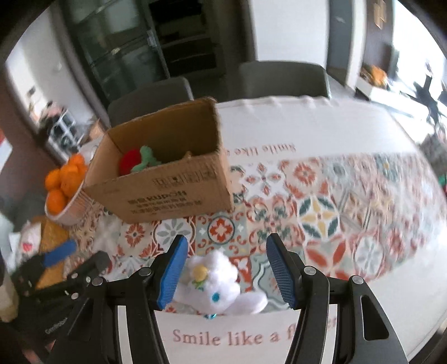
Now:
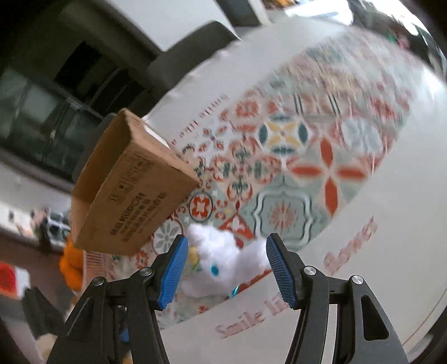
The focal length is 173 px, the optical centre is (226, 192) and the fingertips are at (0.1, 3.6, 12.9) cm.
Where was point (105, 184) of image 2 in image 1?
[162, 167]
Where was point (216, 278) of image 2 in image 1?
[214, 303]
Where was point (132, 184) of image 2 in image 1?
[185, 181]
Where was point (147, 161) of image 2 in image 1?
[214, 175]
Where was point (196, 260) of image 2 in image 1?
[202, 278]
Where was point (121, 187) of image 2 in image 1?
[174, 179]
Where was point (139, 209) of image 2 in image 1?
[171, 200]
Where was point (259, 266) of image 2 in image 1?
[251, 313]
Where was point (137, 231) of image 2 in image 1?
[151, 212]
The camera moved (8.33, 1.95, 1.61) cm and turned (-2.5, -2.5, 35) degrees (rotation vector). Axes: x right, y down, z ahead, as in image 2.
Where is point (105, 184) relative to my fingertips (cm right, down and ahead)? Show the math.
Match in image 1: (162, 167)
Lens distortion: too large to triangulate
Depth ≈ 18.5 cm
Right of the camera ≈ -15.8 cm
Down from the camera ≈ -1.1 cm
Offset = (right, down, depth) - fingertips = (-15.8, -1.1, 18.5) - (0.1, 3.6, 12.9) = (-15.9, -4.7, 5.6) cm
Between the fingers? no
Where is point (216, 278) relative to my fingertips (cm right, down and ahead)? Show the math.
Match in image 1: (214, 303)
Lens distortion: too large to triangulate
Depth ≈ 17.4 cm
Right of the camera ≈ -1.0 cm
Down from the camera ≈ 9.4 cm
Offset = (right, down, depth) - fingertips = (-1.0, 9.4, 17.4) - (0.1, 3.6, 12.9) = (-1.1, 5.8, 4.5) cm
Between the fingers? no
